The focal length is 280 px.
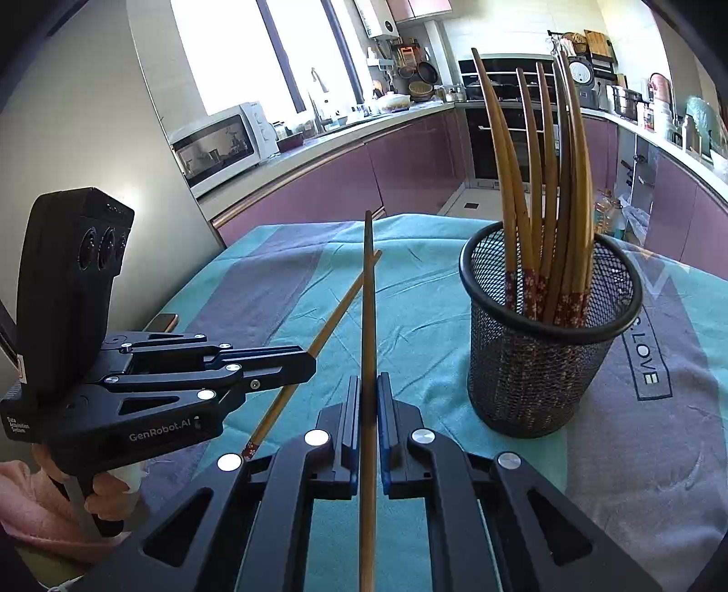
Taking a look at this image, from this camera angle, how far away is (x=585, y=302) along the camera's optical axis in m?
0.108

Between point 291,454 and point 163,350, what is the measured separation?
105 mm

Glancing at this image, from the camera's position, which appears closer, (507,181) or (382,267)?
(507,181)

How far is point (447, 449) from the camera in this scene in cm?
6.9

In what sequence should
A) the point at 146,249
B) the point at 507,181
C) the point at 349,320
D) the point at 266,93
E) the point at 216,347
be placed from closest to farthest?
the point at 507,181
the point at 216,347
the point at 349,320
the point at 146,249
the point at 266,93

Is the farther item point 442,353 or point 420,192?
point 420,192

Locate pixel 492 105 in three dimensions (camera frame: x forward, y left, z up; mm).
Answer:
(109, -68, 114)

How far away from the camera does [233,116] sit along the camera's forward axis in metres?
0.657

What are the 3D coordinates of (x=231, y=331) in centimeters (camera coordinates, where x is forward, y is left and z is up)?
(27.8, 14.6, -1.8)

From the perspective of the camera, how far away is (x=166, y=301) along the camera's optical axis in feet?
1.426

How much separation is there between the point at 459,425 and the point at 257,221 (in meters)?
0.702

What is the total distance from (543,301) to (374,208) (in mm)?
1068

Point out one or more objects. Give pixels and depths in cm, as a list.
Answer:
- cup [548,328]: 7.6 cm
- dark chopstick [369,296]: 14.9 cm

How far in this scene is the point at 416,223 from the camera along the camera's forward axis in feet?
1.042

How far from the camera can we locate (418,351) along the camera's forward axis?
19.8 cm

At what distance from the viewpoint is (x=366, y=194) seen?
1040 mm

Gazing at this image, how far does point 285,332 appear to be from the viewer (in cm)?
25.2

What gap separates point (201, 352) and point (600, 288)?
21.8 centimetres
